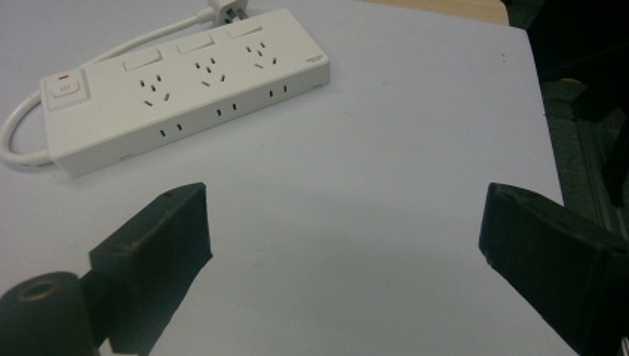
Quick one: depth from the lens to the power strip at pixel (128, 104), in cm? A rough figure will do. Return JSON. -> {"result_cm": 23}
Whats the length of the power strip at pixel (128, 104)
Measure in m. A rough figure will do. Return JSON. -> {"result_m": 0.21}
